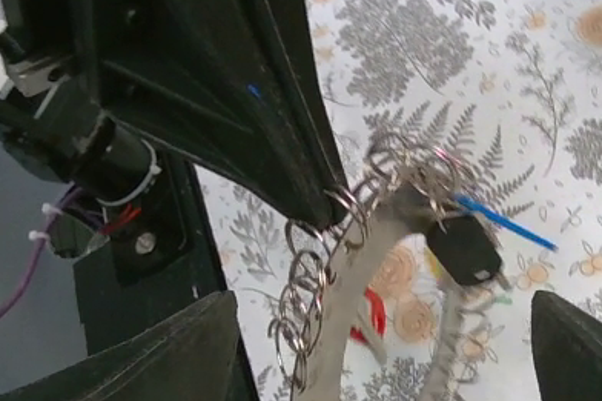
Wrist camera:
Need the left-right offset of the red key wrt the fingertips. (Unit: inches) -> The left-right offset of the red key with respect to the end effector is 0.2 in to the left.
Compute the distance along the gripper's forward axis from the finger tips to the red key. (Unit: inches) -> Along where the gripper points, the separation between its tips and the red key is 5.1 in.
